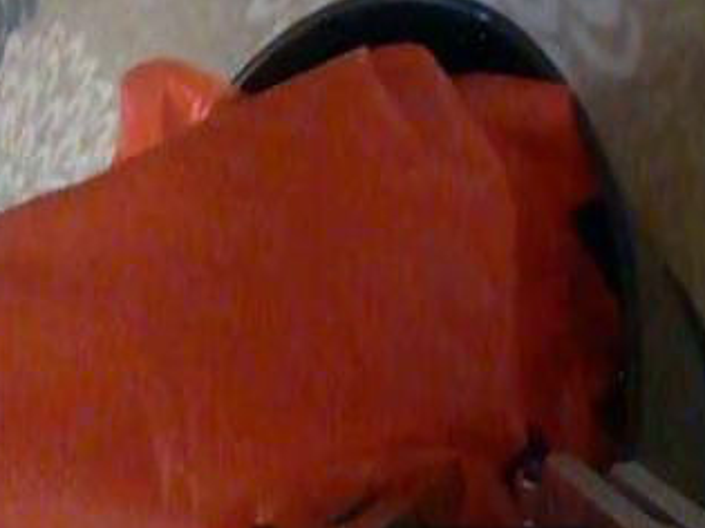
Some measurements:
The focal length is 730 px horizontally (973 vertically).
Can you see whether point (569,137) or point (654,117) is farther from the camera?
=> point (654,117)
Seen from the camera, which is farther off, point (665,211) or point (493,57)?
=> point (665,211)
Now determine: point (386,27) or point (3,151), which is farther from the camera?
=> point (3,151)
